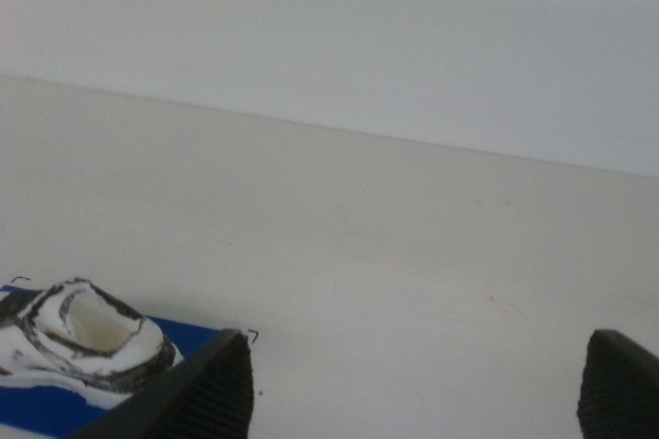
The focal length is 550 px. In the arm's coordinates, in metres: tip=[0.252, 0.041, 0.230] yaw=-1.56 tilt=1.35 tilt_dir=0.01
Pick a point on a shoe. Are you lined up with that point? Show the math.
Shoe: at (82, 346)
Spot straight below the gripper: below the image
Gap right in the image ~ -0.187 m
Gap up in the image ~ 0.147 m
Image right, in the arm's axes = (cos(yaw), sin(yaw)) = (cos(-1.56), sin(-1.56)) = (0.011, -1.000)
Image up, in the arm's axes = (-sin(yaw), cos(yaw)) = (1.000, 0.011)
Move = gap right * image right + gap up * image up = -0.187 * (0.011, -1.000) + 0.147 * (1.000, 0.011) = (0.145, 0.189) m
Goal = tip + move = (0.252, 0.041) + (0.145, 0.189) = (0.397, 0.230) m
Distance to move = sqrt(0.145**2 + 0.189**2) = 0.238 m
Lined up (within 0.02 m)? 0.238 >= 0.02, so no
